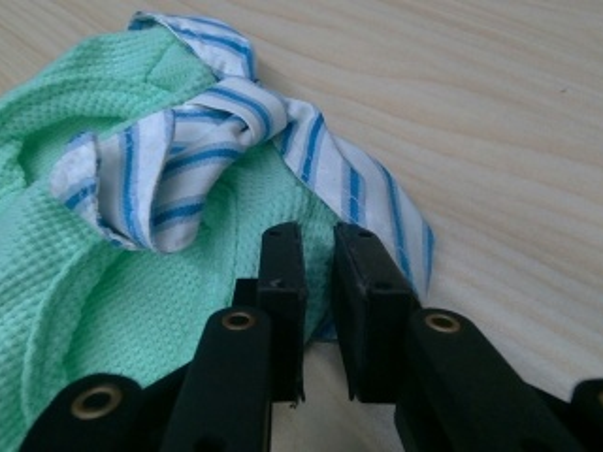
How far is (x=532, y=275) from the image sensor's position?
0.122 metres

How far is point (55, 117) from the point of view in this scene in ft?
0.422

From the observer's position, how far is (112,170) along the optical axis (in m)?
0.092

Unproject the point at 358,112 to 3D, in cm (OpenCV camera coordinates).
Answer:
(2.1, -4.3, 15.5)

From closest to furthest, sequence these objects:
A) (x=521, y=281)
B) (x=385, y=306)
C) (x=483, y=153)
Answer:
(x=385, y=306) → (x=521, y=281) → (x=483, y=153)

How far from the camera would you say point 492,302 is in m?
0.119

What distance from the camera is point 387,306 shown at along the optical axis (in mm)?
71

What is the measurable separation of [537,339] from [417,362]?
0.221 ft

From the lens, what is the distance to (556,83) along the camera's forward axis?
15.6 cm

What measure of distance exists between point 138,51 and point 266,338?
0.124 meters

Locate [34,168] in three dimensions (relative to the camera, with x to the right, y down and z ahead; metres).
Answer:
(-0.088, -0.019, 0.129)

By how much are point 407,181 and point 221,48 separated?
79 mm

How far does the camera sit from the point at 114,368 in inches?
3.60

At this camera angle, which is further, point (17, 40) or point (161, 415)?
point (17, 40)

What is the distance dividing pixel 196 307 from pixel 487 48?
0.496ft

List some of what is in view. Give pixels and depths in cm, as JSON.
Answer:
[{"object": "blue-and-white striped collar", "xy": [206, 142], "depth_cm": 10.3}]

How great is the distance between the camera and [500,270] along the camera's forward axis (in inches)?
4.85

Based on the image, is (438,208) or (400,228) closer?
(400,228)
